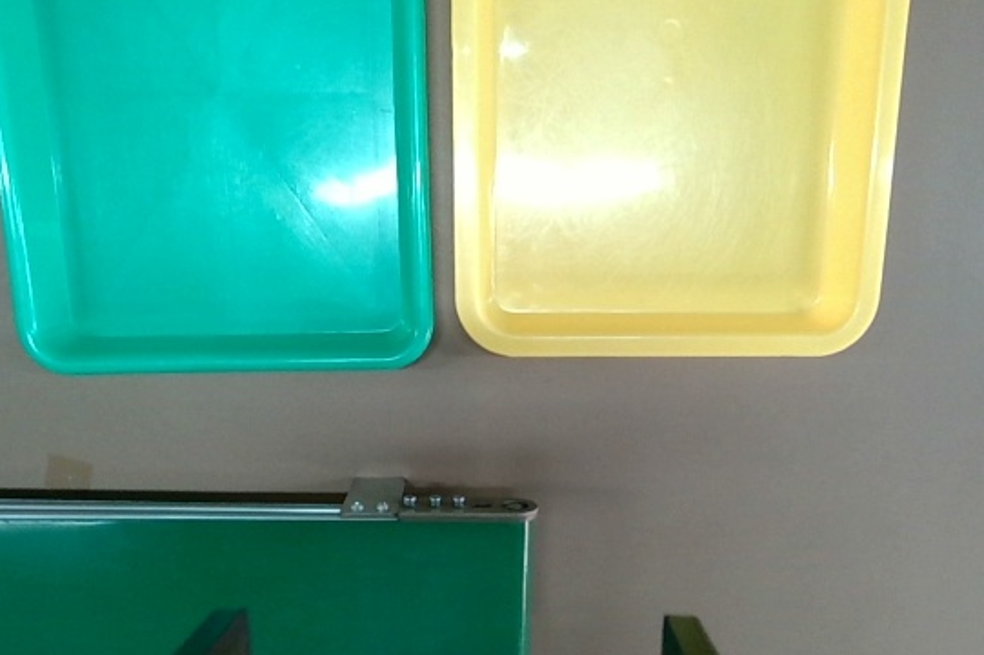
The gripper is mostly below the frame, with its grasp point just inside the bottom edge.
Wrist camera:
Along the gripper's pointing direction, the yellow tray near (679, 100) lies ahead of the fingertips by 29.9 centimeters.
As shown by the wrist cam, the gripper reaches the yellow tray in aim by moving up.
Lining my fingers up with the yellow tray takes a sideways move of 12.1 centimeters right.
